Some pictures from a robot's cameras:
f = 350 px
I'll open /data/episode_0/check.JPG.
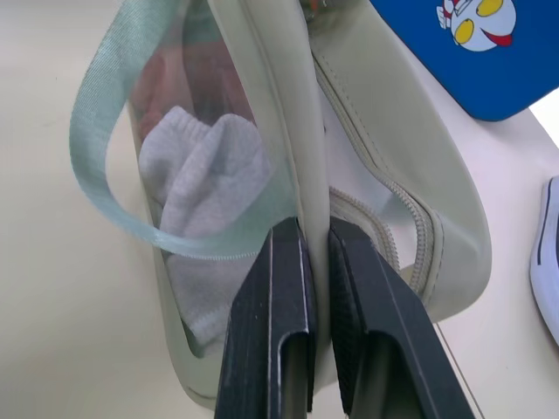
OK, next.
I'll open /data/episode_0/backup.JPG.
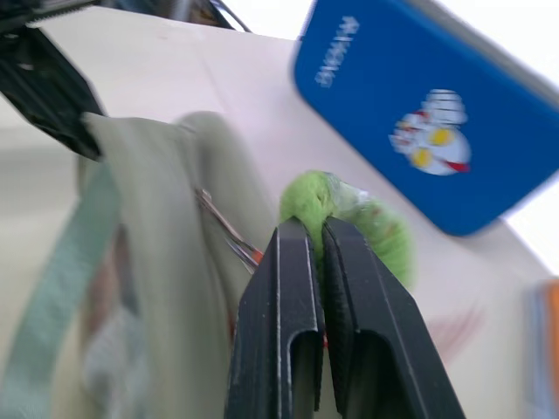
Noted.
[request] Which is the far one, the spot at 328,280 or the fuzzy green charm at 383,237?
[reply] The fuzzy green charm at 383,237.
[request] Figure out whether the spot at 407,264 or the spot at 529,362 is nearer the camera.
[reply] The spot at 407,264 is closer to the camera.
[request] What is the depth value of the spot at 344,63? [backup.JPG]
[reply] 17.7 inches from the camera.
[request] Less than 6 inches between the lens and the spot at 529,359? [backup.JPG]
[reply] no
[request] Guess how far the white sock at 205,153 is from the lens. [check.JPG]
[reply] 6.8 inches, roughly.
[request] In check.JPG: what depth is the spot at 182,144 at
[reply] Estimated at 7.2 inches.
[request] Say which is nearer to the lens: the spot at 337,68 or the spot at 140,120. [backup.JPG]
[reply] The spot at 140,120.
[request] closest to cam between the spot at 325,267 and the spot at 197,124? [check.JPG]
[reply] The spot at 325,267 is in front.
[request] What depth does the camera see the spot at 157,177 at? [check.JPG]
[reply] Approximately 7.4 inches.
